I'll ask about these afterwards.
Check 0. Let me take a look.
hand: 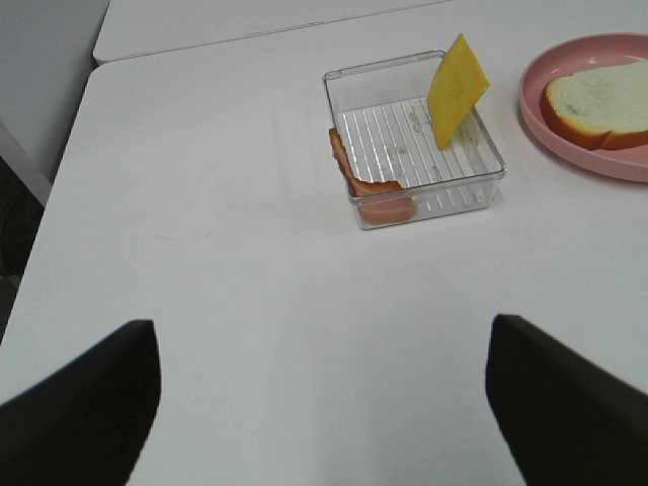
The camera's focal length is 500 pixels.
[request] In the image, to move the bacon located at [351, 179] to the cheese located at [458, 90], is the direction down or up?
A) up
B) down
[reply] A)
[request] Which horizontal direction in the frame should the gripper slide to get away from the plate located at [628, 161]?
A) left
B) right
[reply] A)
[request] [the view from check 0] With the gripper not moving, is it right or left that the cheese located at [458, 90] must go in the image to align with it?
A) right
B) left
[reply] B)
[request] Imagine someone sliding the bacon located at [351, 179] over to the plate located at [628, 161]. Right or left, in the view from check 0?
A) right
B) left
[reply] A)
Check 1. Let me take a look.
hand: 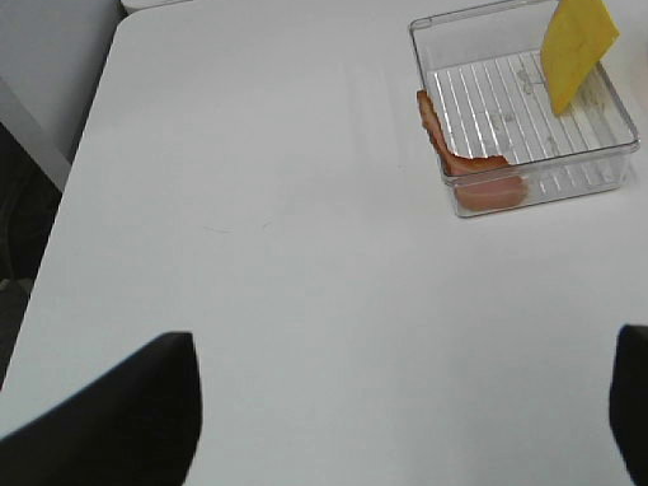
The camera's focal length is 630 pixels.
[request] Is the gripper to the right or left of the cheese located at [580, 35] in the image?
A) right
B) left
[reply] B)
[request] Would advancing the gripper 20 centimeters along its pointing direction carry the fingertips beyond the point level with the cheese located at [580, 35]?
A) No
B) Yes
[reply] A)
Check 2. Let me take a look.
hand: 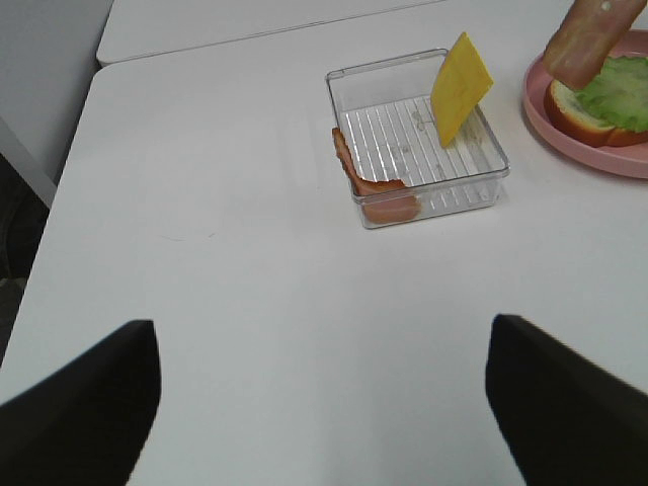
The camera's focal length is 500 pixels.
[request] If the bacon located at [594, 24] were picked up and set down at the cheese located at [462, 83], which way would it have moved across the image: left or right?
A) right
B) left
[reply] B)
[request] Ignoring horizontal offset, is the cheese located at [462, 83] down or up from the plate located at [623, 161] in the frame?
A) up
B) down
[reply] A)
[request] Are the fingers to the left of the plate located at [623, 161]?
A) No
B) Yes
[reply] B)
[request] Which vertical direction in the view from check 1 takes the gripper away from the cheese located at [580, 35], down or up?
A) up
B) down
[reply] B)
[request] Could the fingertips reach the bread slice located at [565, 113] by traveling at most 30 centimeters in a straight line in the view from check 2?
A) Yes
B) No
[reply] B)
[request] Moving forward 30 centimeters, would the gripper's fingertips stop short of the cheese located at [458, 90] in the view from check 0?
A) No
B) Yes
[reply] B)
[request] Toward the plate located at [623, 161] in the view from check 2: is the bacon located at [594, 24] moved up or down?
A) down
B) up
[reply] A)
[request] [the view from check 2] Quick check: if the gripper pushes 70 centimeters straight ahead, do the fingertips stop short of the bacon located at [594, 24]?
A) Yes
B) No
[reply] B)
